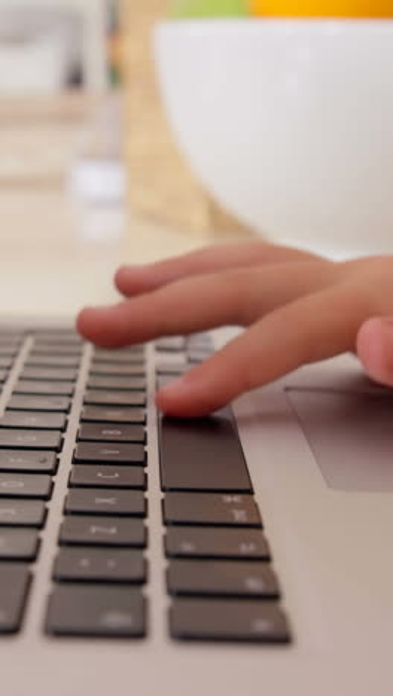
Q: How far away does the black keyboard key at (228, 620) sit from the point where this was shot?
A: 0.234 meters
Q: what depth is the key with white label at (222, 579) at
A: 0.246 meters
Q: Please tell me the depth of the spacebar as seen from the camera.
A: 0.317 meters
